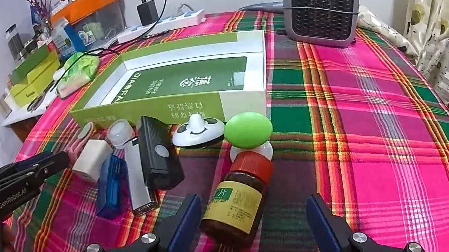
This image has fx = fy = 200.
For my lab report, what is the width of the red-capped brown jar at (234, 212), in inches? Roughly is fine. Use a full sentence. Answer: For the red-capped brown jar at (234, 212), the width is 1 inch.
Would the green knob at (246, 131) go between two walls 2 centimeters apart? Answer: no
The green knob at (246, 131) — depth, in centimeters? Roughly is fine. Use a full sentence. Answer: The distance from the camera to the green knob at (246, 131) is 14 centimeters.
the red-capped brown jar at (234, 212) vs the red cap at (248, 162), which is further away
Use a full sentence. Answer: Ranking the red-capped brown jar at (234, 212) and the red cap at (248, 162) by depth, the farther comes out as the red cap.
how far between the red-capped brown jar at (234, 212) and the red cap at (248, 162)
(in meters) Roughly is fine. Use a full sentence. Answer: A string stretched from the red-capped brown jar at (234, 212) to the red cap at (248, 162) would measure 0.04 meters.
